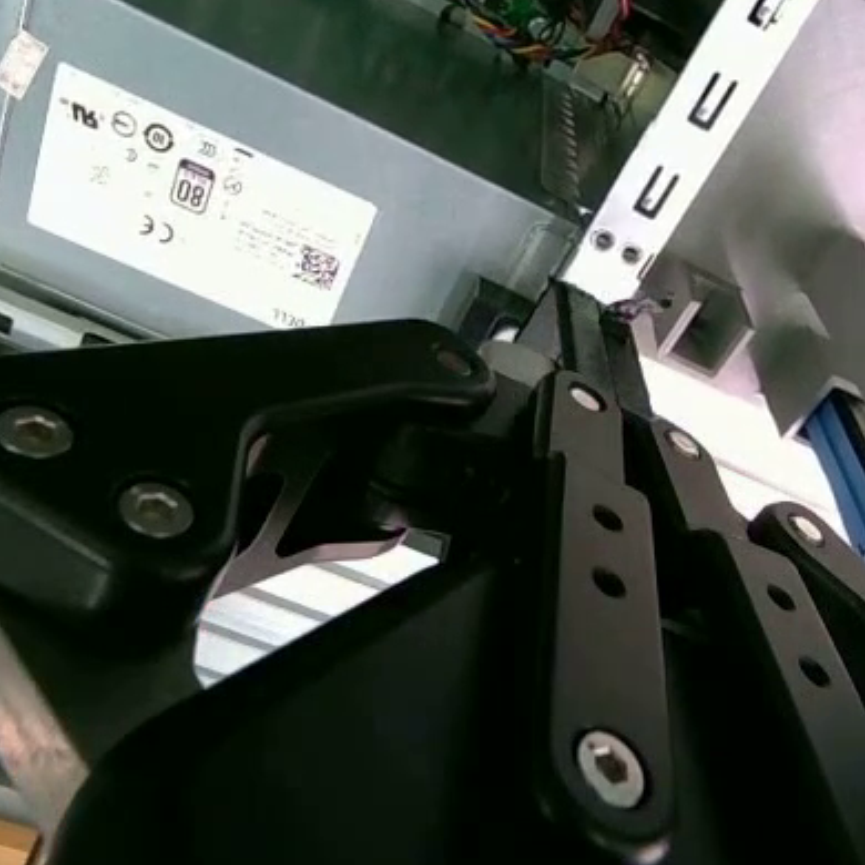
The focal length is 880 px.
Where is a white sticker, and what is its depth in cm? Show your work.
Pixel: (147, 187)
Opposite edges: (44, 141), (350, 278)
Size in pixels = sqrt((350 - 44)^2 + (278 - 141)^2) = 335 px
Physical size ≈ 7.7 cm
Depth = focal length * physical size / size in pixels = 880 * 7.7 / 335 = 20.2 cm
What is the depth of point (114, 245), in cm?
21.7
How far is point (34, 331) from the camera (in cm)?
22.1
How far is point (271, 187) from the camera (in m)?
0.209
